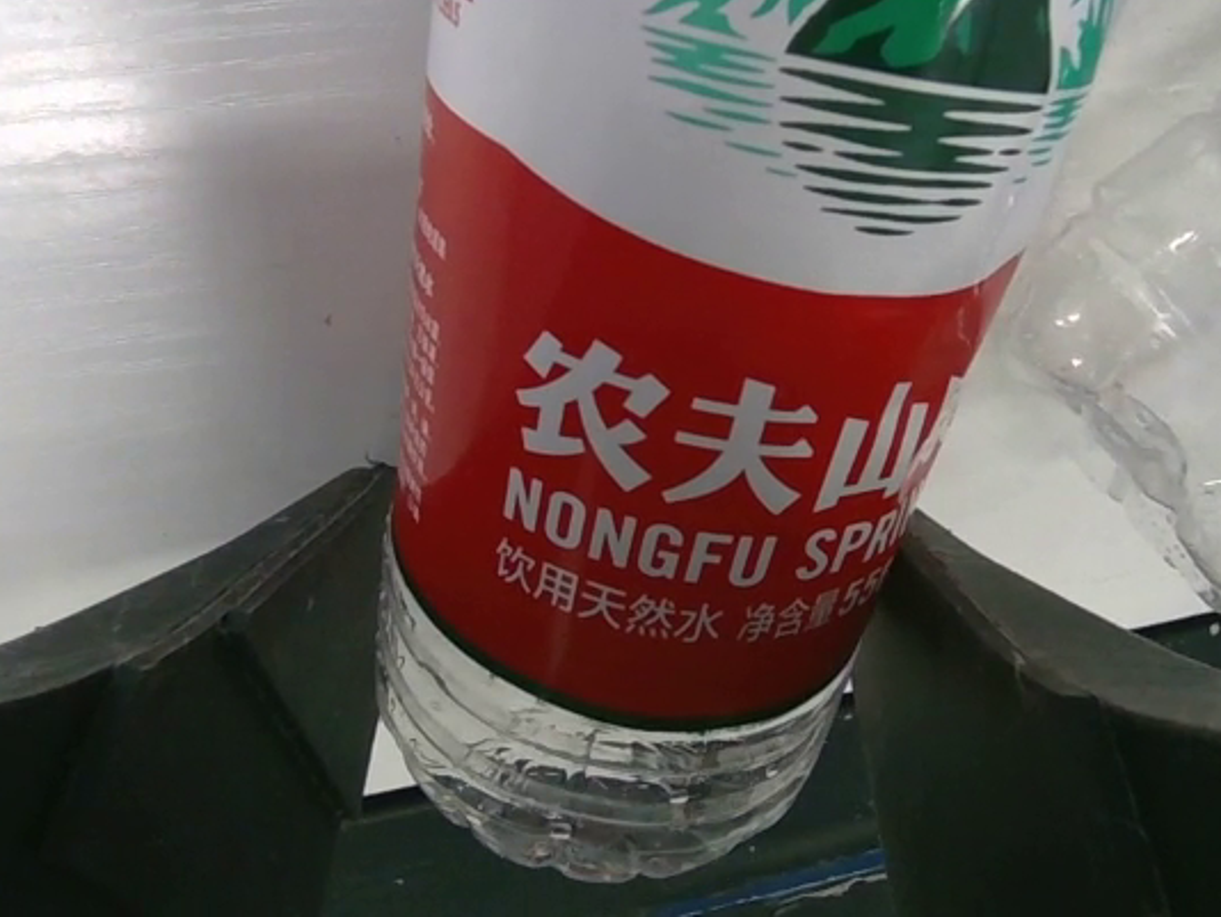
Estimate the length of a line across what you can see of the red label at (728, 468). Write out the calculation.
Actual size: about 5.4 cm
Endpoints: (409, 376), (904, 519)
Size in the image = sqrt((904 - 409)^2 + (519 - 376)^2) = 515 px
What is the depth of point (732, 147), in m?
0.08
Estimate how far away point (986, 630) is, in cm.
8.6
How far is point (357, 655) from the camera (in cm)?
12.2
